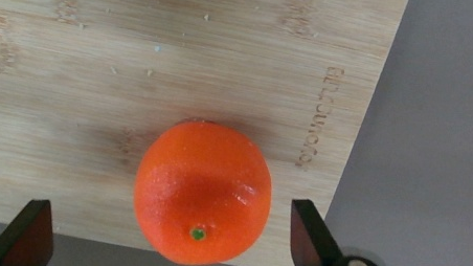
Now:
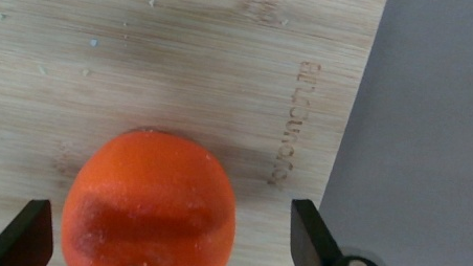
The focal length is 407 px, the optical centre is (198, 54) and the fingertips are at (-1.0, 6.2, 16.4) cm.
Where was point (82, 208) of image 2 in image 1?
[153, 183]
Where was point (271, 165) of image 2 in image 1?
[299, 151]
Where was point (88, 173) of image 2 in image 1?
[155, 155]
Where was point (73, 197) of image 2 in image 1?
[143, 174]
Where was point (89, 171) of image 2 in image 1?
[155, 153]
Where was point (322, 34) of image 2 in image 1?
[347, 44]
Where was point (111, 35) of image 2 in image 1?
[171, 42]
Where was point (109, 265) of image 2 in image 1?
[175, 226]
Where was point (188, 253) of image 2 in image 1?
[237, 219]
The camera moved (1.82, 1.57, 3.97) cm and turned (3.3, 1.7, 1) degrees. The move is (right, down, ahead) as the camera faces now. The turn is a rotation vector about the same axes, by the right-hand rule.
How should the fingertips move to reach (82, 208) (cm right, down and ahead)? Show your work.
Same point in image 1: (153, 183)
Lens distortion: small
Corrected for the turn = (153, 183) rotated by (-3.3, -1.7, -1) degrees = (142, 211)
Shift in x = 142 - 82 = 60 px
Pixels from centre = 142 - 198 = -56 px
Depth = (focal length · move right - pixels from centre · move ahead) / shift = (407 · 1.82 - (-56) · 3.97) / 60 = (740.74 - (-222.32)) / 60 = 963.06 / 60 = 16.1 cm
Right of the camera = (x - centre x) · depth / focal length = (82 - 198) · 16.1 / 407 = -4.6 cm
Down from the camera = (y - centre y) · depth / focal length = (208 - 54) · 16.1 / 407 = 6.1 cm
From the fingertips = (right, down, depth) - fingertips = (-4.6, 6.1, 16.1) - (-1.0, 6.2, 16.4) = (-3.6, -0.1, -0.3) cm
Between the fingers? maybe
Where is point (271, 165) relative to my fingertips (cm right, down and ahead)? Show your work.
Same point in image 1: (299, 151)
Lens distortion: small
Corrected for the turn = (299, 151) rotated by (-3.3, -1.7, -1) degrees = (290, 174)
Shift in x = 290 - 271 = 19 px
Pixels from centre = 290 - 198 = 92 px
Depth = (focal length · move right - pixels from centre · move ahead) / shift = (407 · 1.82 - 92 · 3.97) / 19 = (740.74 - 365.24) / 19 = 375.5 / 19 = 19.8 cm
Right of the camera = (x - centre x) · depth / focal length = (271 - 198) · 19.8 / 407 = 3.6 cm
Down from the camera = (y - centre y) · depth / focal length = (165 - 54) · 19.8 / 407 = 5.4 cm
From the fingertips = (right, down, depth) - fingertips = (3.6, 5.4, 19.8) - (-1.0, 6.2, 16.4) = (4.6, -0.8, 3.4) cm
Between the fingers? no
